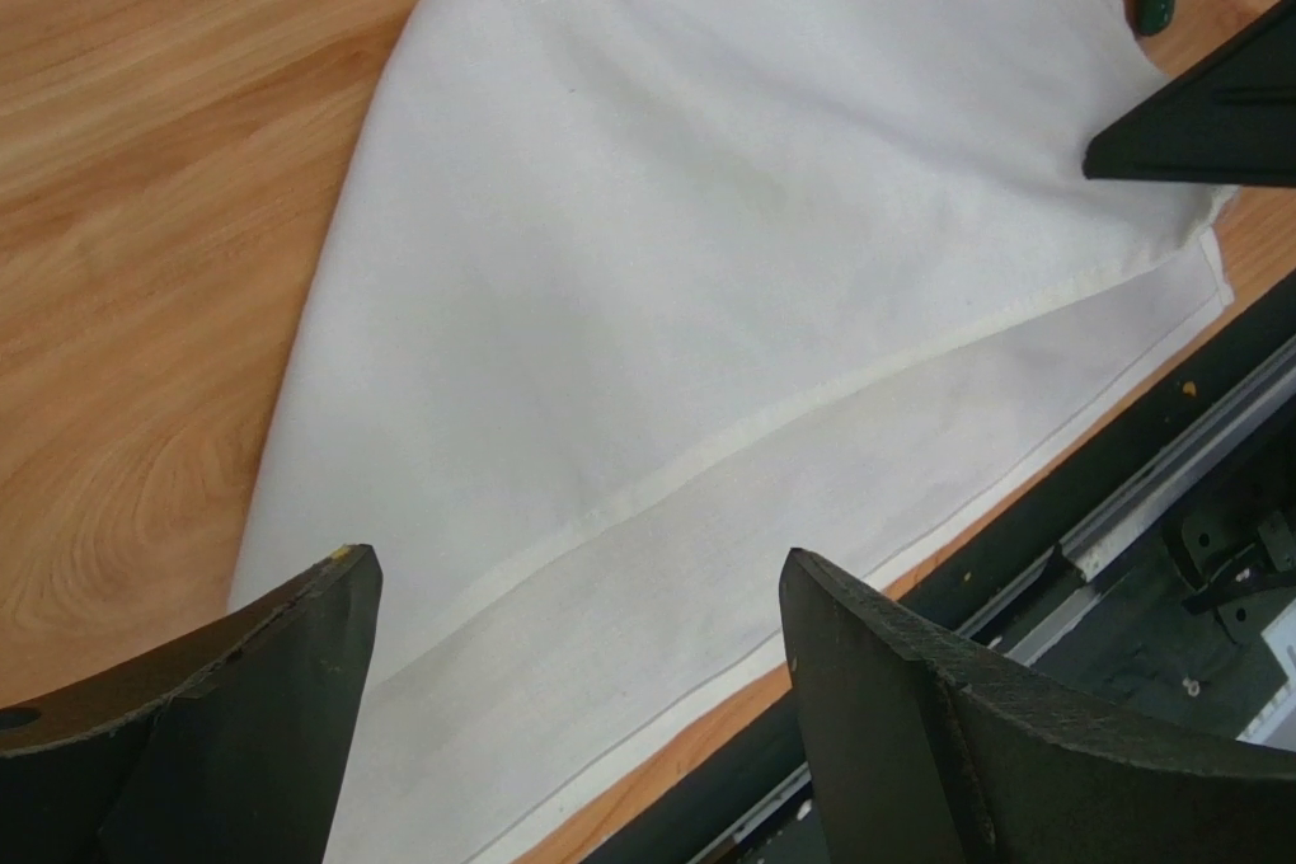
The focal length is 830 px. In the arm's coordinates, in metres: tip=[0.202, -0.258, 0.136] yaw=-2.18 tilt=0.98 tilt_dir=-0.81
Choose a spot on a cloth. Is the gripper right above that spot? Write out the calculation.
Cloth: at (704, 205)
Where the gripper would land: (468, 547)
Gap right in the picture ~ 0.083 m
Gap up in the picture ~ 0.125 m
Picture right, in the arm's axes = (cos(yaw), sin(yaw)) = (cos(-2.18), sin(-2.18)) = (-0.572, -0.820)
Picture up, in the arm's axes = (-sin(yaw), cos(yaw)) = (0.820, -0.572)
Move = gap right * picture right + gap up * picture up = 0.083 * (-0.572, -0.820) + 0.125 * (0.820, -0.572) = (0.055, -0.140) m
New position = tip + move = (0.202, -0.258) + (0.055, -0.140) = (0.257, -0.398) m
Length of the move = sqrt(0.055**2 + (-0.140)**2) = 0.150 m
Lined up (within 0.02 m)? 0.150 >= 0.02, so no
